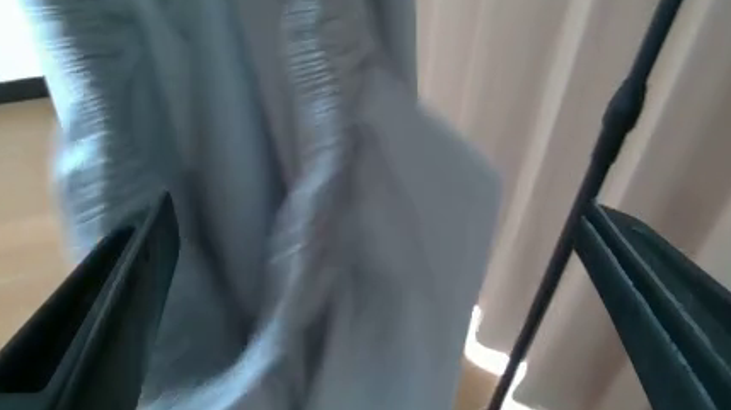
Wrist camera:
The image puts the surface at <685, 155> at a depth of 27.2 inches.
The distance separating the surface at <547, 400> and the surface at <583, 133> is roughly 23.0 inches.
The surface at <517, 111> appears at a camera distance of 37.5 inches.
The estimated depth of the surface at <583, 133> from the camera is 32.9 inches.
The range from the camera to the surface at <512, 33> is 35.1 inches.
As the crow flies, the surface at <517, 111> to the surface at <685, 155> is 12.2 inches.
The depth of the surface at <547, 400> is 44.1 inches.
